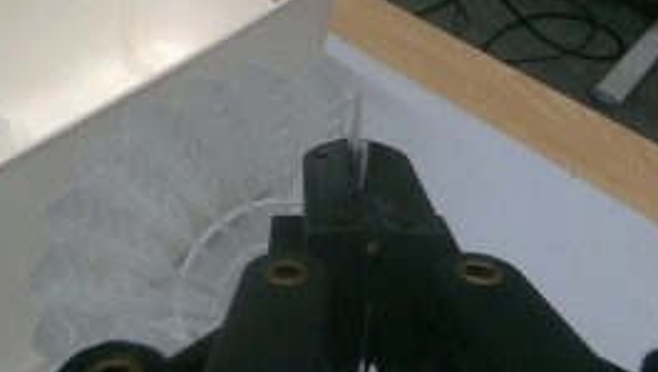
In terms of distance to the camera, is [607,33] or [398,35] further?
[607,33]

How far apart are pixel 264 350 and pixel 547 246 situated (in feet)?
1.02

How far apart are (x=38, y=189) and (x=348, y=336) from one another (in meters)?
0.14

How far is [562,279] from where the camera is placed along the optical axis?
325 mm

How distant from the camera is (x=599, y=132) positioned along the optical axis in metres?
0.43

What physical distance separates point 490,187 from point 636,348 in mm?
119

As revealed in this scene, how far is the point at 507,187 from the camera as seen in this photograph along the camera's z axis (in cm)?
36.1

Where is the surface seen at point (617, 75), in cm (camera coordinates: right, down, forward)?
(73.1, -28.3, 140.0)

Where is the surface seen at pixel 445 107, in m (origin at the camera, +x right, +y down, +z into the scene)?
(0.085, -0.058, 0.401)

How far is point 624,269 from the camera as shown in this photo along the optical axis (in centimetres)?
33.3

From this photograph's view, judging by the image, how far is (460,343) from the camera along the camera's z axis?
6.5 centimetres

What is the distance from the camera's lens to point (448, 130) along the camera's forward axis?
38.7cm

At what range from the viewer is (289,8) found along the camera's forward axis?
22.1 centimetres

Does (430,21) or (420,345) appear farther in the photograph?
(430,21)

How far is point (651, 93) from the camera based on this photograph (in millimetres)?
1416

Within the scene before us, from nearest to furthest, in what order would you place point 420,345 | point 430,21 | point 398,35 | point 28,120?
1. point 420,345
2. point 28,120
3. point 398,35
4. point 430,21

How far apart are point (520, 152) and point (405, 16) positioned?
189 millimetres

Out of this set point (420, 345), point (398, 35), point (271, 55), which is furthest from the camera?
point (398, 35)

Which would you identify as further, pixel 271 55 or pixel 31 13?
pixel 31 13

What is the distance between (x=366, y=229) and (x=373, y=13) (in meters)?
0.45

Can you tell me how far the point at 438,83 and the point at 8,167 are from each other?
35.6cm

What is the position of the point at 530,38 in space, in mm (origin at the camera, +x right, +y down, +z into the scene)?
(559, -414, 1518)

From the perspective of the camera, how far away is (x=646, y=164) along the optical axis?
0.41m
